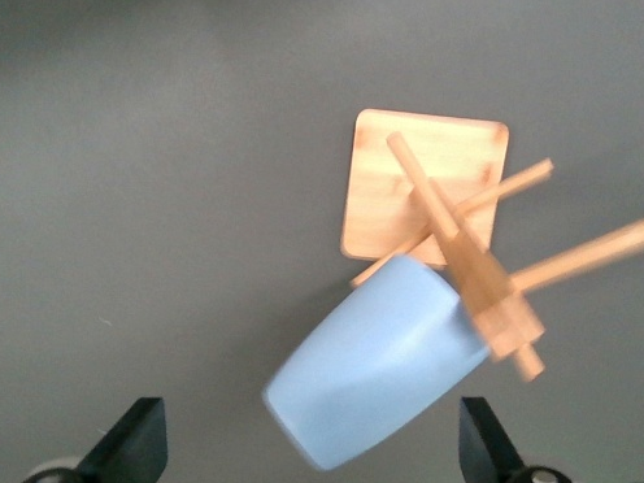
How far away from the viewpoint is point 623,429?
0.604 metres

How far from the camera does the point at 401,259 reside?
0.282 meters

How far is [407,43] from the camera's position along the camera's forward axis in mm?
508

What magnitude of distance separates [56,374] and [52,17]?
0.425m

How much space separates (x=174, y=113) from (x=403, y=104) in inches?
9.66

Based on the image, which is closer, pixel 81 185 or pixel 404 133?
pixel 404 133

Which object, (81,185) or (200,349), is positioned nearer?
(81,185)

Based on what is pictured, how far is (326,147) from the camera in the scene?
1.780ft

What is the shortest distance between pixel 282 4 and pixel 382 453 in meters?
0.542

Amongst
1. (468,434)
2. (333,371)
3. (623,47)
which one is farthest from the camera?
(623,47)

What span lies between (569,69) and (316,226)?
311 millimetres

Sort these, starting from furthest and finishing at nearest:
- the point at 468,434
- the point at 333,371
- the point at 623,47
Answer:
the point at 623,47 → the point at 333,371 → the point at 468,434

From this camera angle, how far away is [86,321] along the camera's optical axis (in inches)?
24.48

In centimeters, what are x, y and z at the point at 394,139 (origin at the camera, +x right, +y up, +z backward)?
(7.6, 10.7, -52.5)

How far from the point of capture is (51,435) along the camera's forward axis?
0.671 metres

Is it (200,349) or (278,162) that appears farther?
(200,349)

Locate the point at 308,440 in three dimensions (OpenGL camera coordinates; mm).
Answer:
(-7, -99, -249)

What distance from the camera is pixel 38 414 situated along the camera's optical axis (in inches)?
26.13

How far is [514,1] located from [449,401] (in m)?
0.454

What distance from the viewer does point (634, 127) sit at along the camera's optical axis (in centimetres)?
51.2

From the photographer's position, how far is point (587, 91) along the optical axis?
0.506 meters

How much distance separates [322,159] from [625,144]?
0.321 m

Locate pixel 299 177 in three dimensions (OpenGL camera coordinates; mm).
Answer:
(-25, 71, -554)
